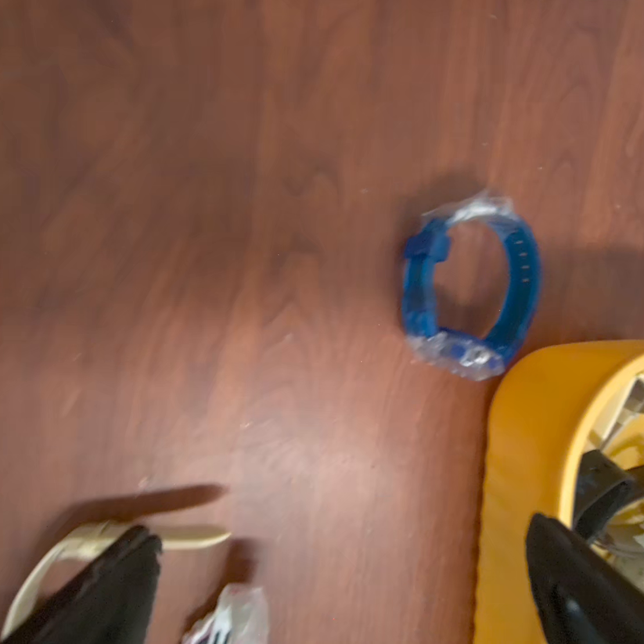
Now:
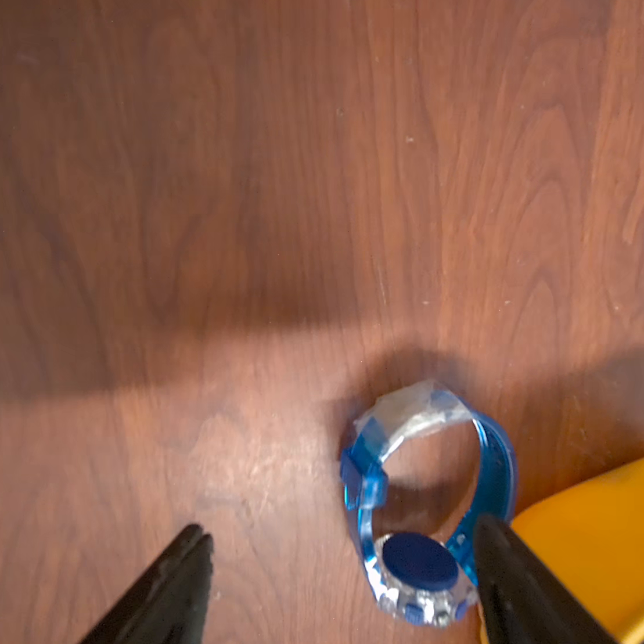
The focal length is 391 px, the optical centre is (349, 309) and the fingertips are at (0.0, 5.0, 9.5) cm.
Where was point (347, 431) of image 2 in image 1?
[414, 224]
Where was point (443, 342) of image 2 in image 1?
[492, 182]
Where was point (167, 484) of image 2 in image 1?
[276, 218]
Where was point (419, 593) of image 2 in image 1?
[462, 341]
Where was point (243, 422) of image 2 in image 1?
[341, 186]
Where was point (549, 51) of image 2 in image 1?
out of view
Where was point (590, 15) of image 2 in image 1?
out of view
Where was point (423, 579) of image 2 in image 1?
[465, 336]
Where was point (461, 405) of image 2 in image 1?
[510, 205]
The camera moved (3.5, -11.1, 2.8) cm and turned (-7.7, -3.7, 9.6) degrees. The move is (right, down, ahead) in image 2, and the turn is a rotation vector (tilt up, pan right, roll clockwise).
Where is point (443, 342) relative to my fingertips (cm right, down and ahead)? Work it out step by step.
Same point in image 1: (492, 182)
Lens distortion: small
With the camera's turn undone = (492, 182) rotated by (7.7, 3.7, -9.6) degrees = (501, 90)
Parallax in y = 90 - 342 = -252 px
Pixels from centre = 90 - 309 = -219 px
Depth = (focal length * move down - pixels from centre * move ahead) / parallax = (391 * (-11.1) - (-219) * 2.8) / (-252) = (-4340.1 - (-613.2)) / (-252) = -3726.9 / (-252) = 14.8 cm
Right of the camera = (x - centre x) * depth / focal length = (443 - 349) * 14.8 / 391 = 3.6 cm
Down from the camera = (y - centre y) * depth / focal length = (342 - 309) * 14.8 / 391 = 1.2 cm
Offset = (right, down, depth) - fingertips = (3.6, 1.2, 14.8) - (0.0, 5.0, 9.5) = (3.6, -3.8, 5.3) cm
Between the fingers? no
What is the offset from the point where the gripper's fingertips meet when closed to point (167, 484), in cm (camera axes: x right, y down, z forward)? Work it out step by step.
Same point in image 1: (276, 218)
Lens distortion: small
With the camera's turn undone = (276, 218) rotated by (7.7, 3.7, -9.6) degrees = (280, 174)
Parallax in y = 174 - 484 = -310 px
Pixels from centre = 174 - 309 = -135 px
Depth = (focal length * move down - pixels from centre * move ahead) / parallax = (391 * (-11.1) - (-135) * 2.8) / (-310) = (-4340.1 - (-378)) / (-310) = -3962.1 / (-310) = 12.8 cm
Right of the camera: about -5.9 cm
Down from the camera: about 5.4 cm
Offset = (right, down, depth) - fingertips = (-5.9, 5.4, 12.8) - (0.0, 5.0, 9.5) = (-5.9, 0.4, 3.3) cm
Between the fingers? no
